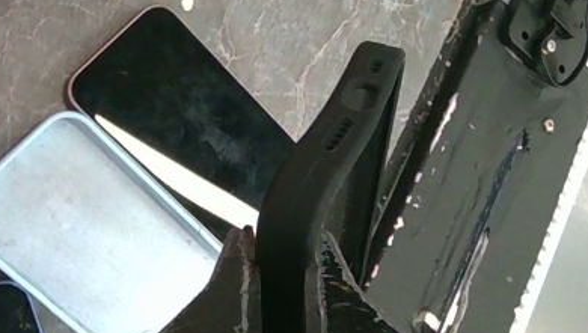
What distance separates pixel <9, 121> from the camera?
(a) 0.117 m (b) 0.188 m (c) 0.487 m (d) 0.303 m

d

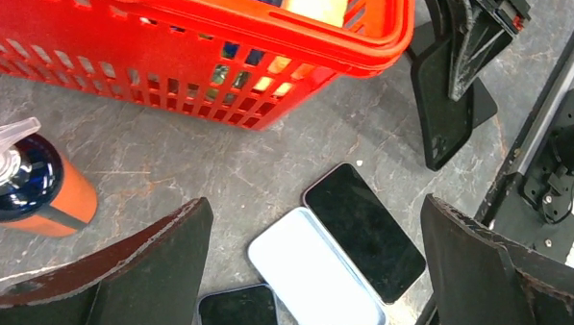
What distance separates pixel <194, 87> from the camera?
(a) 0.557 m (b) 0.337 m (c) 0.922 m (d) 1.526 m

b

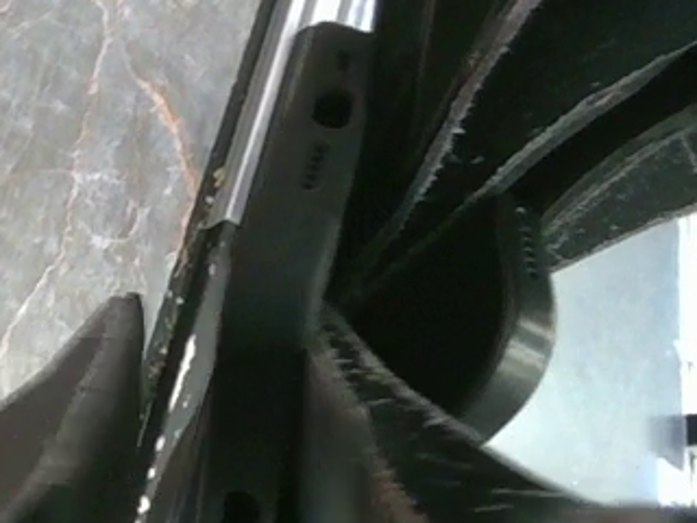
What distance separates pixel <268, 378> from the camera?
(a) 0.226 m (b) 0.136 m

b

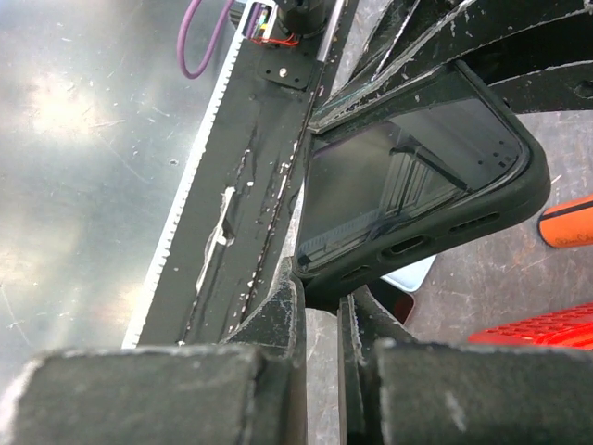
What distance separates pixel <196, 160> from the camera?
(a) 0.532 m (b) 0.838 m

a

